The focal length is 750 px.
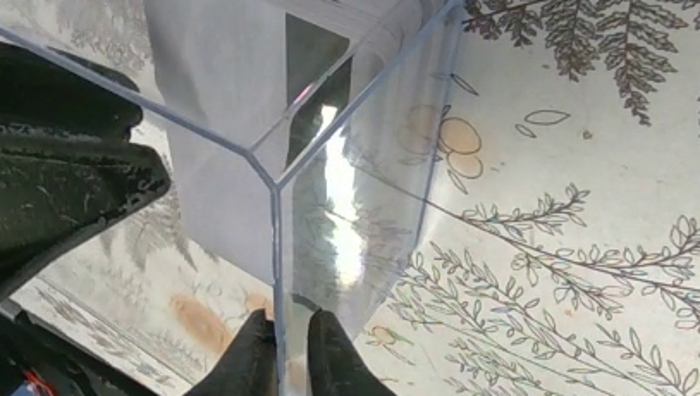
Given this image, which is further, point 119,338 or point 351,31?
point 119,338

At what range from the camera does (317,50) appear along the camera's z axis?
0.423ft

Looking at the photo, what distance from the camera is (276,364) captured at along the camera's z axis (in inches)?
4.55

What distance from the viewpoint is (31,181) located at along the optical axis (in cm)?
13.6

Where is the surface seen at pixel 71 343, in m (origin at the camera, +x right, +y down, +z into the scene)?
(-0.186, 0.097, 0.479)

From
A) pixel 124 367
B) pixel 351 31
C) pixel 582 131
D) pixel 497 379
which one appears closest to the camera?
pixel 351 31

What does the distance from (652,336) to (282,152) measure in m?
0.098

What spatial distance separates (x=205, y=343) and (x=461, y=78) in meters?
0.219

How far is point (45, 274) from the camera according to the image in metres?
0.407

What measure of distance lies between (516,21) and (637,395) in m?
0.104

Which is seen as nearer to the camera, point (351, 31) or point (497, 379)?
point (351, 31)

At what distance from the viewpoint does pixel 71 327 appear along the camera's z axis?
1.458 ft

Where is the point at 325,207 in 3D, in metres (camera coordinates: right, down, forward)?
(-0.005, 0.002, 0.142)

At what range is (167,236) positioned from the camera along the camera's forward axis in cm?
28.4

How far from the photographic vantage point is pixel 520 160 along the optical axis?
0.161 m

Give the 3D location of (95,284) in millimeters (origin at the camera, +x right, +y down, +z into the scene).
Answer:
(-130, 44, 370)

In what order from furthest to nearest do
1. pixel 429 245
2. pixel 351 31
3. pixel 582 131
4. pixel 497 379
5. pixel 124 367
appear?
pixel 124 367 → pixel 497 379 → pixel 429 245 → pixel 582 131 → pixel 351 31

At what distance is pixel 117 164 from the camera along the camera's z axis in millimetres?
144

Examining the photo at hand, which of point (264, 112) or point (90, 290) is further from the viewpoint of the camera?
point (90, 290)

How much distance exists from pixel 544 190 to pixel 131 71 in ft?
0.410

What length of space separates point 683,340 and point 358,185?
8.2 centimetres

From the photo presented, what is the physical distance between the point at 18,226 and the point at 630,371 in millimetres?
145

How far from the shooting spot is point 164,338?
36.1 cm
